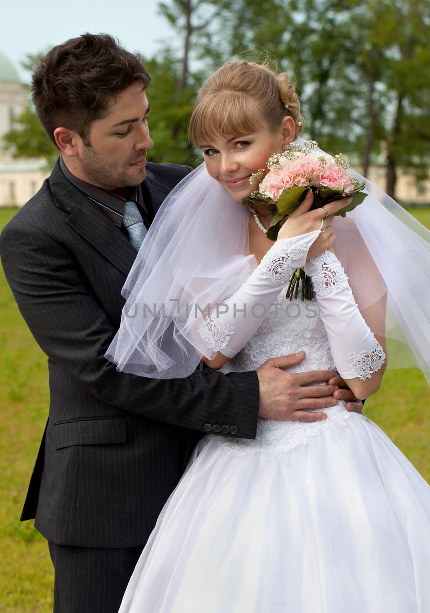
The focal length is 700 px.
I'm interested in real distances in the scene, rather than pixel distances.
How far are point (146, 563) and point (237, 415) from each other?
2.26 ft

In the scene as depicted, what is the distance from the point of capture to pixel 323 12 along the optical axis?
3670 centimetres

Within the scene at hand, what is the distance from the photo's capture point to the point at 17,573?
195 inches

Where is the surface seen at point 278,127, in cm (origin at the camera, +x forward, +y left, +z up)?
(293, -26, 75)

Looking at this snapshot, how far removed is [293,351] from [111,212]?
97 cm

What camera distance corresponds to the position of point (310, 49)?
121 ft

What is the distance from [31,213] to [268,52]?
4.32 ft

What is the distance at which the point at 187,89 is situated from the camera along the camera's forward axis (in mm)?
18287

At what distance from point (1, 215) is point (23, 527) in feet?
160

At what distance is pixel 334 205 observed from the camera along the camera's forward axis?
2.67 meters

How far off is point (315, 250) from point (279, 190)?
0.86 feet

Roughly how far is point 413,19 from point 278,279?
39535 mm

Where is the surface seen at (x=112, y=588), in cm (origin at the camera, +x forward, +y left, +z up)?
(285, 42, -114)

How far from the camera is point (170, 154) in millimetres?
15649

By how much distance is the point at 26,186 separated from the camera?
77414mm

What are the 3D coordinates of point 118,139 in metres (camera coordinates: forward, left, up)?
(2.97, 0.41, 0.70)

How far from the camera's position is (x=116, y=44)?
9.84 ft

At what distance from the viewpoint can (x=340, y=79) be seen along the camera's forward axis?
127 ft
